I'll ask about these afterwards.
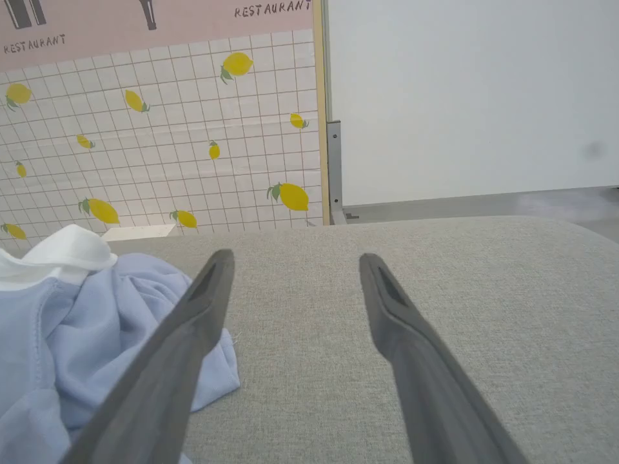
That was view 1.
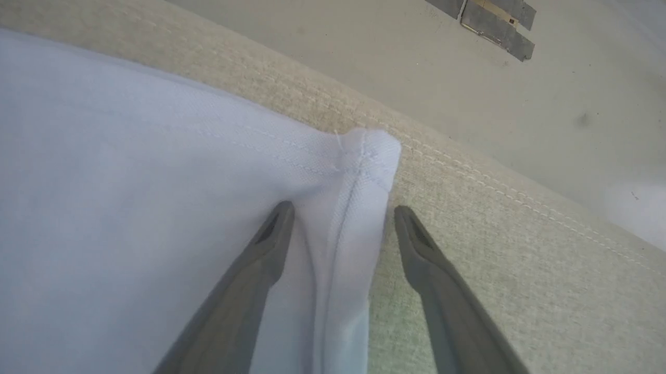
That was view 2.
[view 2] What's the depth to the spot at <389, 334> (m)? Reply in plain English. Around 0.109 m.
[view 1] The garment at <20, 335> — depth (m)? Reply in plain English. Looks like 0.149 m.
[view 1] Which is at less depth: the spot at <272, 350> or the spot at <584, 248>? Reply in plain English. The spot at <272, 350>, it seems.
